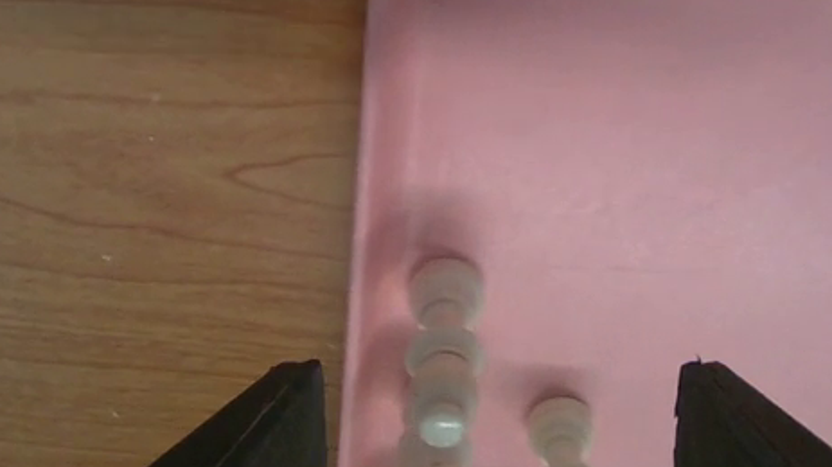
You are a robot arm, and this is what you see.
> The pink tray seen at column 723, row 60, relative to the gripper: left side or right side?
right
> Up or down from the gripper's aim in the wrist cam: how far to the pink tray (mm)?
30 mm up
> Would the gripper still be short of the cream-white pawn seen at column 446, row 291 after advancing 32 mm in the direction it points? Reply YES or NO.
YES
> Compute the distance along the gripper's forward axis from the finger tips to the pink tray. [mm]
61 mm
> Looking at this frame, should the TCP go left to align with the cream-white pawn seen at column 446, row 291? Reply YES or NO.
YES
